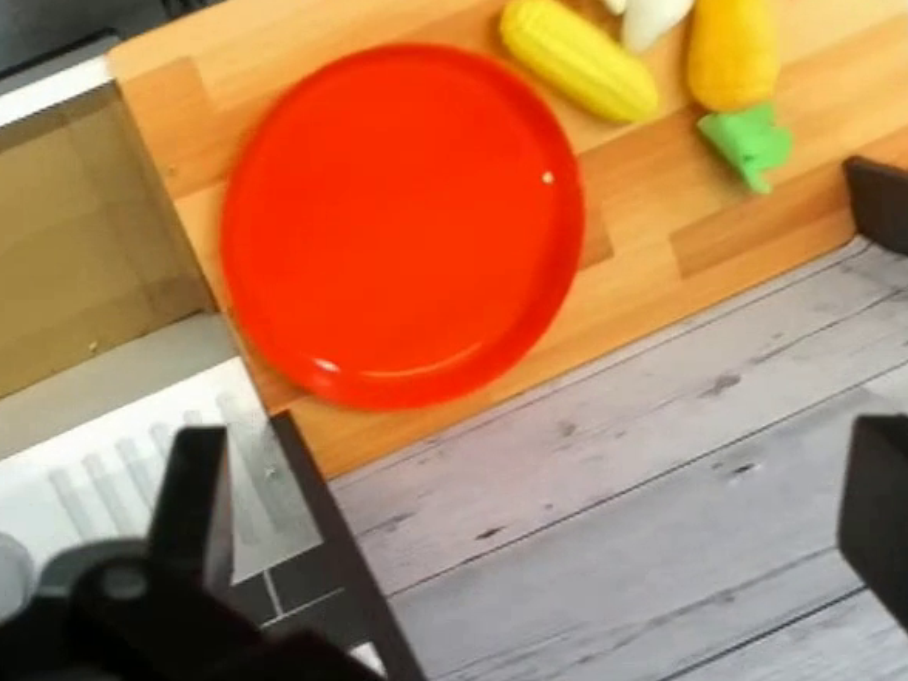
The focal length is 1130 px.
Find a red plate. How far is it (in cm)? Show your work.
Pixel: (402, 218)
Endpoints: (402, 45), (402, 406)
Span in pixels = 406 - 45 = 361 px
Real span: about 17.7 cm
Distance = focal length * real span / span in pixels = 1130 * 17.7 / 361 = 55.4 cm
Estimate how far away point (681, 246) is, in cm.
59.2
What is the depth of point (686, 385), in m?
0.546
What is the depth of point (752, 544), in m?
0.431
